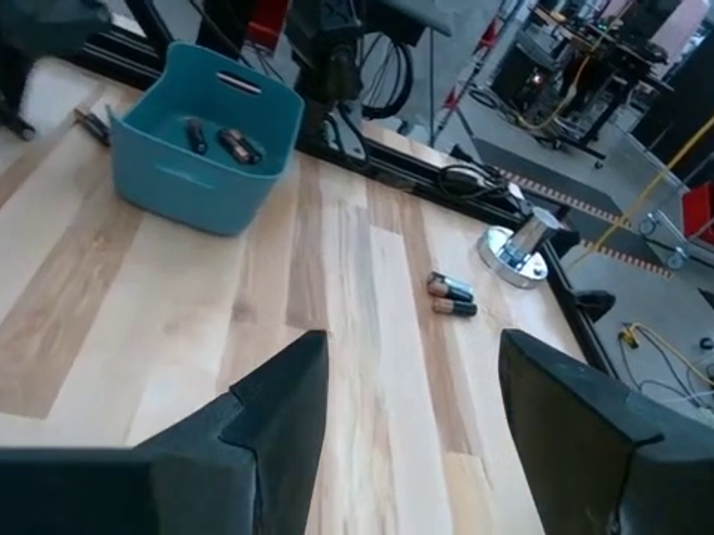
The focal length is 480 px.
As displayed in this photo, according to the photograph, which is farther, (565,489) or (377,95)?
(377,95)

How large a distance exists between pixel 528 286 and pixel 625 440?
581 mm

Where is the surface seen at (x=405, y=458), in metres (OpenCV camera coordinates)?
(0.036, 0.140, 0.351)

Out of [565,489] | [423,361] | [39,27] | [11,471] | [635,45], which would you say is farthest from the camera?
[635,45]

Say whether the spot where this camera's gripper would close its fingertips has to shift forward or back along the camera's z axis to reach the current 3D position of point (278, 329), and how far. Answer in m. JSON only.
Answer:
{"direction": "forward", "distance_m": 0.279}

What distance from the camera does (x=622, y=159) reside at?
483.5cm

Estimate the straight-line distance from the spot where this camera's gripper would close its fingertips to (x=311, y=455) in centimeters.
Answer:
3.3

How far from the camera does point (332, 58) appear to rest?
1.770 feet

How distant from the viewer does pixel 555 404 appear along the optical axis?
0.07 metres

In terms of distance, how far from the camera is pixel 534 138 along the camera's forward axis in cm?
428.9

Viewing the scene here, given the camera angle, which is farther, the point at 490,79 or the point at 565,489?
the point at 490,79

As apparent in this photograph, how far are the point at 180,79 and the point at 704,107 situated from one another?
509.1 cm

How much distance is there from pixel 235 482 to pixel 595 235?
3.64 m

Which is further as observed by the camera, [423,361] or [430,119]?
[430,119]

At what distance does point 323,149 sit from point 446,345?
0.987 feet

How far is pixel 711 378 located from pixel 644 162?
9.141 feet

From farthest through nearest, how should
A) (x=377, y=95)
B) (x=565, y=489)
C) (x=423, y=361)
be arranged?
(x=377, y=95)
(x=423, y=361)
(x=565, y=489)

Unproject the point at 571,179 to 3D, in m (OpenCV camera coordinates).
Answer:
(1.775, -0.729, 3.923)

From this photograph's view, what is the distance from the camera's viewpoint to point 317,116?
603 mm

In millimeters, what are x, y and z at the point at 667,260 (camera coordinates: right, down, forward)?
(2394, -51, 3637)

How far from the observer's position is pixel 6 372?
275 millimetres

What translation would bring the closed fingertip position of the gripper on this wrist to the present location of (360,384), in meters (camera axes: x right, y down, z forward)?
(-0.009, 0.074, 0.274)

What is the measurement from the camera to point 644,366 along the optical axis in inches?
94.62

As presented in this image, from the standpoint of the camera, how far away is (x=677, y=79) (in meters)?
4.53

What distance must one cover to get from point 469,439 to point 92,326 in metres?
0.29

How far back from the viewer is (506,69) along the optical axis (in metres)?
4.74

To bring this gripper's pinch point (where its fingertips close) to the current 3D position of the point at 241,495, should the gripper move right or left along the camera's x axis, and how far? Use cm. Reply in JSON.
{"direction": "left", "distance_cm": 2.6}
